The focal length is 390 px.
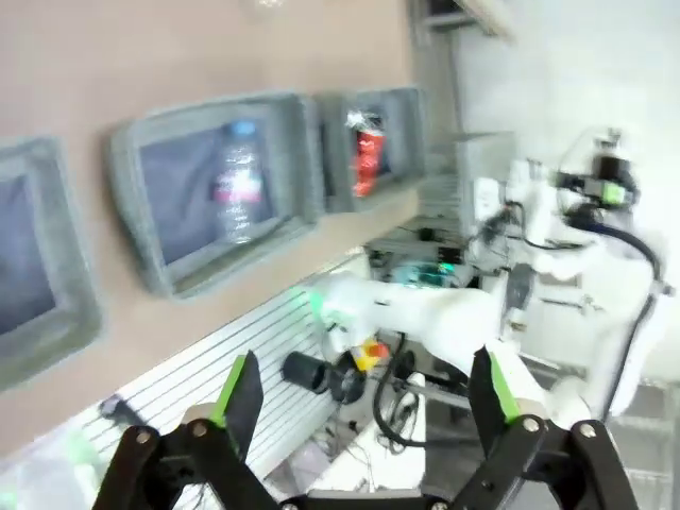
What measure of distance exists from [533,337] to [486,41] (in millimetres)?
2673

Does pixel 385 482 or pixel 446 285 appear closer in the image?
pixel 385 482

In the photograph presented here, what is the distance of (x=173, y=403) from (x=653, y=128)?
3.272 meters

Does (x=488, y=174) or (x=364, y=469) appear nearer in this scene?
(x=364, y=469)

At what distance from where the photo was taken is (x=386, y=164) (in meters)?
0.850

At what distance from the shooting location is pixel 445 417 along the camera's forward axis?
296.0cm

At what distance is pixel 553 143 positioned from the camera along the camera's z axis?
106.45 inches

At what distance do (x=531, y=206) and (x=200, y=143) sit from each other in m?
1.569

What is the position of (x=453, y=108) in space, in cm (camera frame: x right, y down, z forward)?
(94.6, -132.2, 309.4)

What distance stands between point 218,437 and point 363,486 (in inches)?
44.42

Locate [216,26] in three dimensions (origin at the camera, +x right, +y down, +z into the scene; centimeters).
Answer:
(-18.6, -34.1, 46.7)

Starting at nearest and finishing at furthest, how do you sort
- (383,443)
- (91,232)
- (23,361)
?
(23,361) < (91,232) < (383,443)

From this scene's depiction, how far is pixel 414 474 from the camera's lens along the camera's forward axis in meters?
1.332

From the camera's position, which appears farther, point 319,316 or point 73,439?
point 319,316

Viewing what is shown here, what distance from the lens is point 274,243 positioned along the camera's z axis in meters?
0.546

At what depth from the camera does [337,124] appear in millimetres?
616

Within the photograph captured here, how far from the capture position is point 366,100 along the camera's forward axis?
738mm

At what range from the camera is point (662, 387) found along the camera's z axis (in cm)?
260.6

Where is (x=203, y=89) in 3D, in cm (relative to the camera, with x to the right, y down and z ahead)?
(-19.6, -23.9, 47.9)

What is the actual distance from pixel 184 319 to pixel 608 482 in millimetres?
533

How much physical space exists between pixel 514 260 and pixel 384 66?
1.811m

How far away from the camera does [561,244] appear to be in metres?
1.524

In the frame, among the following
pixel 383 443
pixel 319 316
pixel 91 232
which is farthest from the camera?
pixel 383 443
